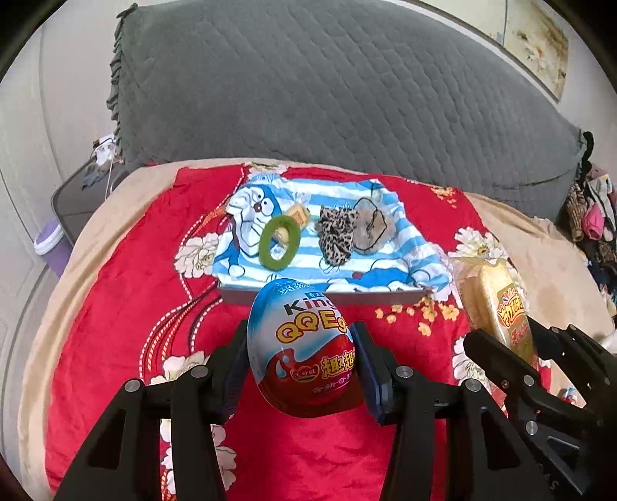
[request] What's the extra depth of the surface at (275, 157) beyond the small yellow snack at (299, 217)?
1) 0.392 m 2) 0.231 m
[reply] 2) 0.231 m
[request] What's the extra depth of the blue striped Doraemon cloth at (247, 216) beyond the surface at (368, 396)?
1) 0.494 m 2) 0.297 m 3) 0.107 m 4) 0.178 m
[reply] 2) 0.297 m
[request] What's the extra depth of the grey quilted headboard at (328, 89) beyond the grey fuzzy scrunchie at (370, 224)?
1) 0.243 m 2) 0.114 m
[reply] 2) 0.114 m
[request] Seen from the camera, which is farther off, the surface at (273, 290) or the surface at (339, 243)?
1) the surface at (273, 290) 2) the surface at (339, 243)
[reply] 2) the surface at (339, 243)
